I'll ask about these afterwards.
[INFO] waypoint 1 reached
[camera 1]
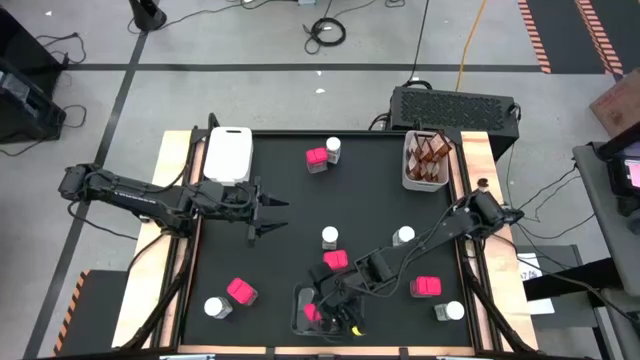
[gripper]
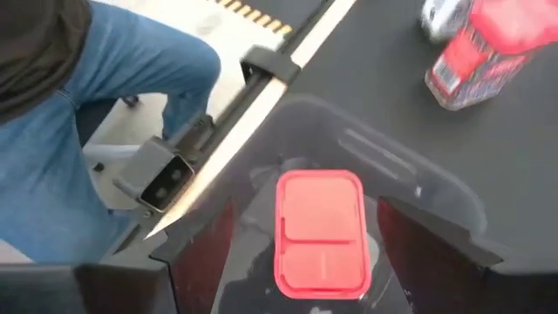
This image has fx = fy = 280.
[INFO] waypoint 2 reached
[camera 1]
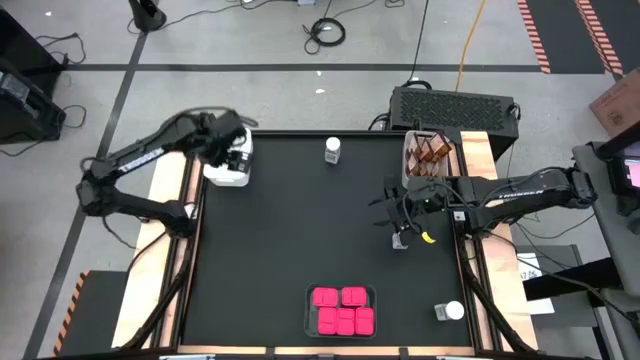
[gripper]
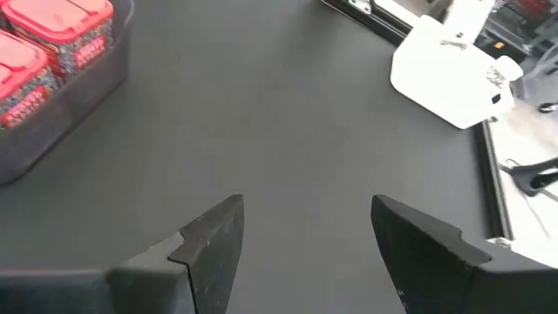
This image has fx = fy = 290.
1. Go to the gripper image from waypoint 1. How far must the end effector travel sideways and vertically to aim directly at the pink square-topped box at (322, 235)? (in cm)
right: 1.1 cm, down: 3.2 cm
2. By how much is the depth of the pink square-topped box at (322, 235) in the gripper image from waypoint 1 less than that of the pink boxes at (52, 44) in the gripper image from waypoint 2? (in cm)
6.9 cm
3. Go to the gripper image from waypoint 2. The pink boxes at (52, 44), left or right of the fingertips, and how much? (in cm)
left: 18.4 cm
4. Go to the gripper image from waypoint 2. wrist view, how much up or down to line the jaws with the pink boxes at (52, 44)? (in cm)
up: 6.2 cm
